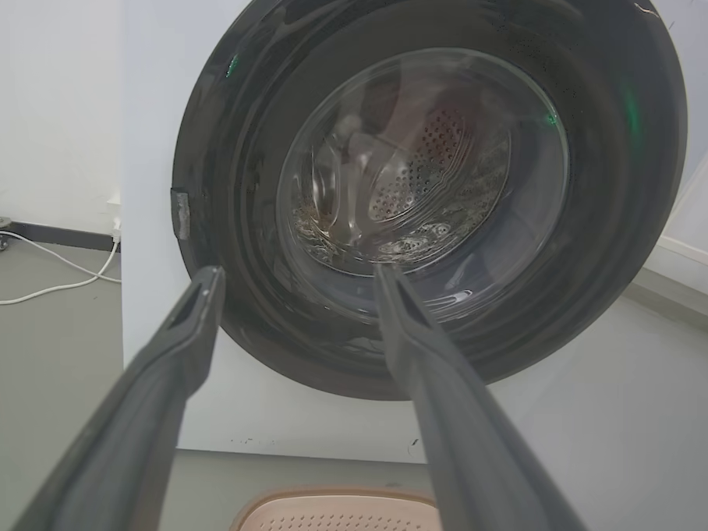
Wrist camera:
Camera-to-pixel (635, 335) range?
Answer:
about 132.1 centimetres
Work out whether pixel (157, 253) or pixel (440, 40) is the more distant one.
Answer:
pixel (157, 253)
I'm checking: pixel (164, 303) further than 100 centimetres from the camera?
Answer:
no
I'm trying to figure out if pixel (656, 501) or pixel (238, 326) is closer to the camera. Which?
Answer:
pixel (238, 326)
